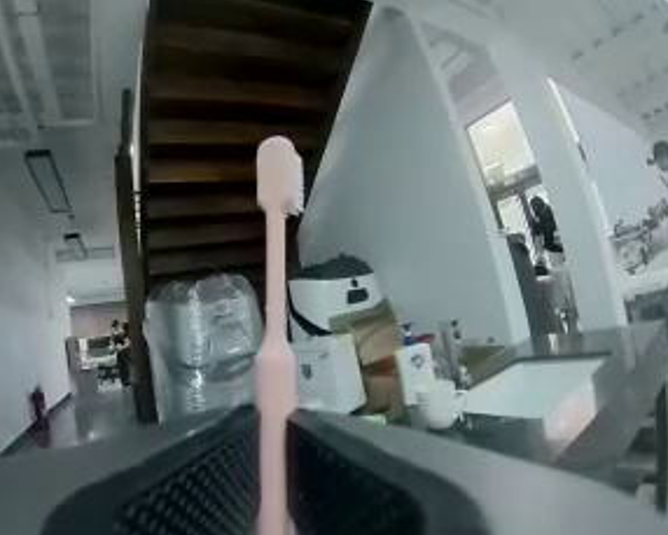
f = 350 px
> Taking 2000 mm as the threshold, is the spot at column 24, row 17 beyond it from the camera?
nope
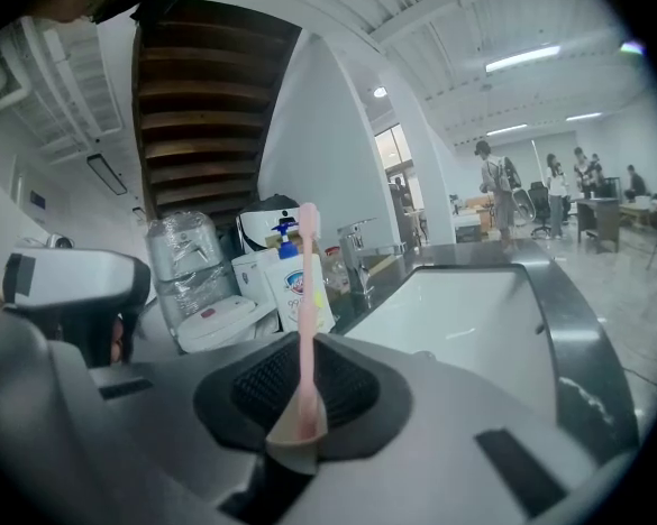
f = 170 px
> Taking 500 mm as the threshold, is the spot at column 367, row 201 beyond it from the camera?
yep
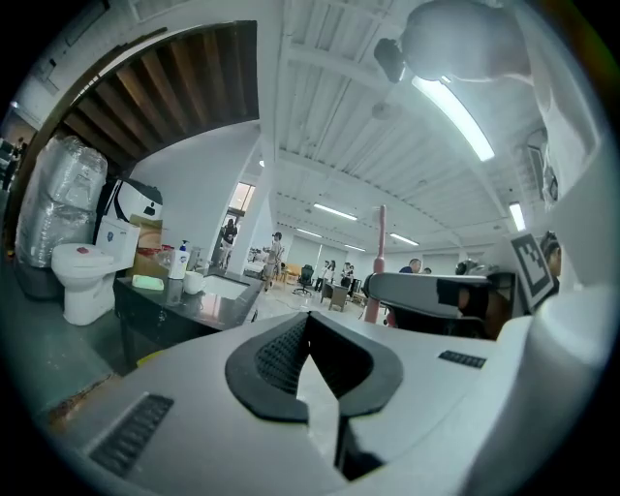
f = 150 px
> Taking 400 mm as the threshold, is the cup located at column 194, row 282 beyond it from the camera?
yep
